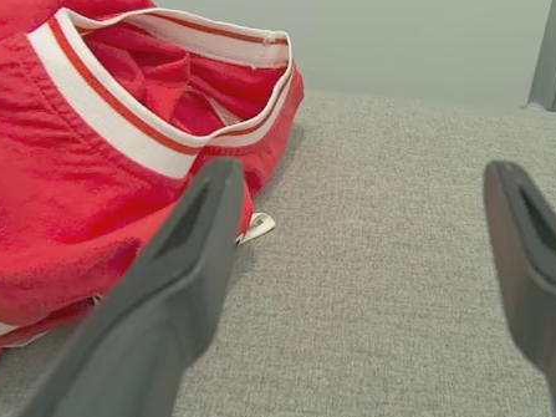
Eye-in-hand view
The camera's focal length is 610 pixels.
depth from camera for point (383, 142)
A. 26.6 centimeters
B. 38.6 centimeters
B
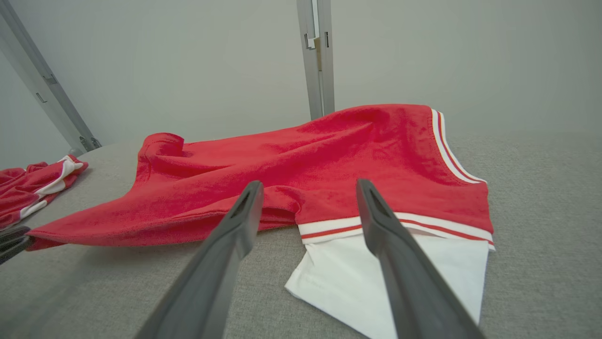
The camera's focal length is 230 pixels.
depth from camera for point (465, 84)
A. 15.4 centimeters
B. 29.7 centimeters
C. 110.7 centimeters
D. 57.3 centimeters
D
